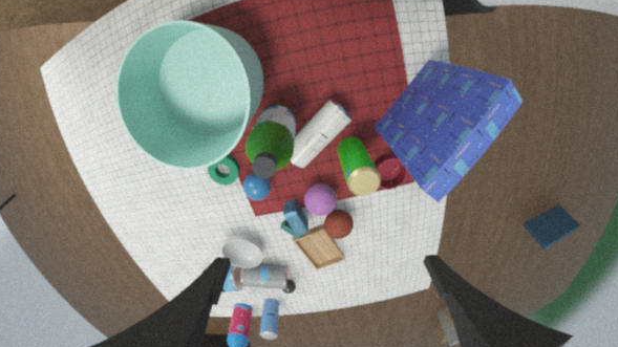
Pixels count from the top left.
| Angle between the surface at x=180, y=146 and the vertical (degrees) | 1 |
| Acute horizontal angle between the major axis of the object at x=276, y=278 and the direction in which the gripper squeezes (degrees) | 3 |
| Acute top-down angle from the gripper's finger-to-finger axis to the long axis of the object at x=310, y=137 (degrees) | 48 |
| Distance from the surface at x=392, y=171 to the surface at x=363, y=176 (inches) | 7.0 |
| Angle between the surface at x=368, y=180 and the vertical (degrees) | 90 |
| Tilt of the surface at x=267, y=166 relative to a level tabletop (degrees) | 1 |
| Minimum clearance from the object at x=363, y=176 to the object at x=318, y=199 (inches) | 2.2 |
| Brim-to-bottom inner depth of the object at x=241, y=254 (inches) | 1.4 |
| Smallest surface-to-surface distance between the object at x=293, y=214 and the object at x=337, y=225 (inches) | 1.4 |
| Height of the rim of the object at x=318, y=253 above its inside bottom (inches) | 0.6 |
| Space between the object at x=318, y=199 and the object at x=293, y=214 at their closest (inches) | 0.9 |
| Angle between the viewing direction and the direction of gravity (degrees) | 29 |
